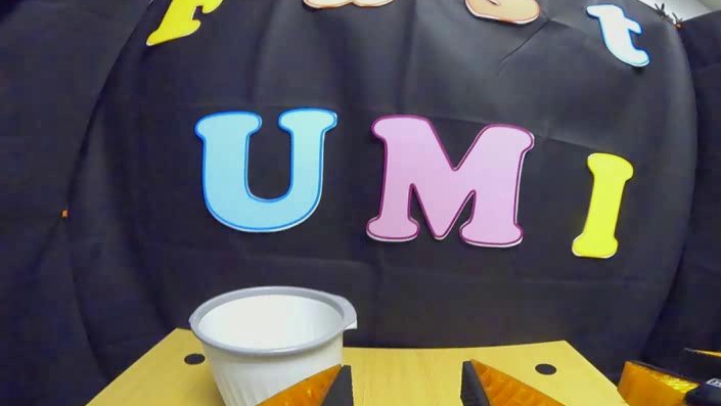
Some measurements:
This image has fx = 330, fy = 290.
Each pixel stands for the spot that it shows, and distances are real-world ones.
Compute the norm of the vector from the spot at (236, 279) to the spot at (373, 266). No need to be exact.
24 cm
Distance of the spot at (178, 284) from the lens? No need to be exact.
53 cm
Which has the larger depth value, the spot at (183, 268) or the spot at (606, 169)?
The spot at (183, 268)
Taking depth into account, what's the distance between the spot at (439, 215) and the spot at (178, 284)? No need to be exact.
49 cm
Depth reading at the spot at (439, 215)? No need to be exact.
49 cm
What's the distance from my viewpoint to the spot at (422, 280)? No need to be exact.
50 cm
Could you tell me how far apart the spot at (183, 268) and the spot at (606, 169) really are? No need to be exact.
79 cm
